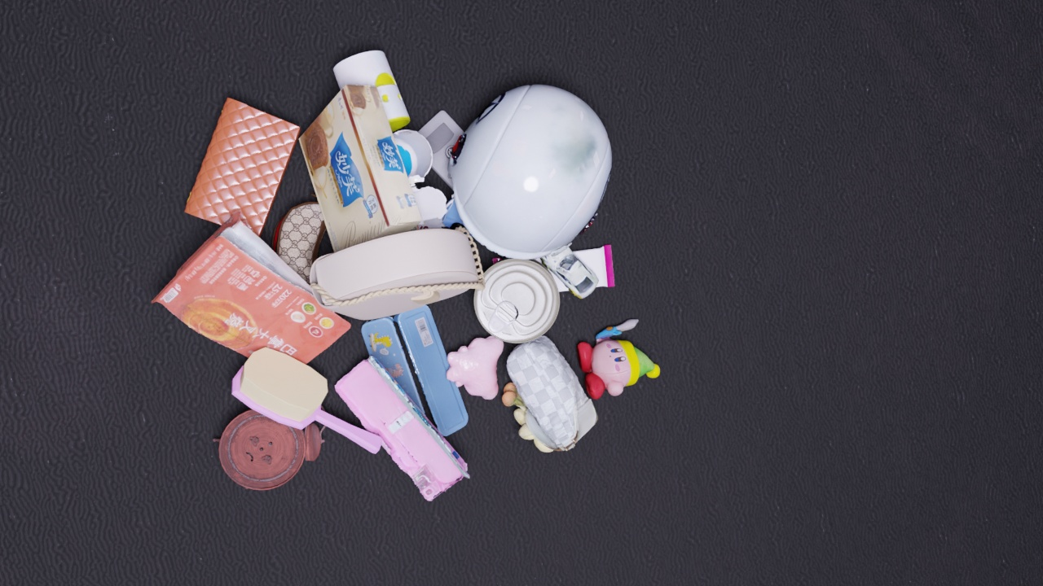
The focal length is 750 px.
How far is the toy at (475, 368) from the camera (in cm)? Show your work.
Endpoints: (489, 336), (489, 399)
Actual span ≈ 9.9 cm
Apparent span = 399 − 336 = 63 px
Distance from the camera = focal length × actual span ÷ apparent span = 750 × 9.9 ÷ 63 = 117.9 cm
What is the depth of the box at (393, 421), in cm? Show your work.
Endpoints: (351, 369), (451, 487)
Actual span ≈ 22.7 cm
Apparent span = √((451 − 351)² + (487 − 369)²) = 155 px
Distance from the camera = focal length × actual span ÷ apparent span = 750 × 22.7 ÷ 155 = 109.8 cm
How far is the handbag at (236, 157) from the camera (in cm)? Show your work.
Endpoints: (261, 110), (217, 224)
Actual span ≈ 17.6 cm
Apparent span = √((261 − 217)² + (224 − 110)²) = 122 px
Distance from the camera = focal length × actual span ÷ apparent span = 750 × 17.6 ÷ 122 = 108.2 cm
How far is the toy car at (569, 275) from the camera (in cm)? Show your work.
Endpoints: (552, 252), (592, 292)
Actual span ≈ 8.9 cm
Apparent span = √((592 − 552)² + (292 − 252)²) = 57 px
Distance from the camera = focal length × actual span ÷ apparent span = 750 × 8.9 ÷ 57 = 117.1 cm
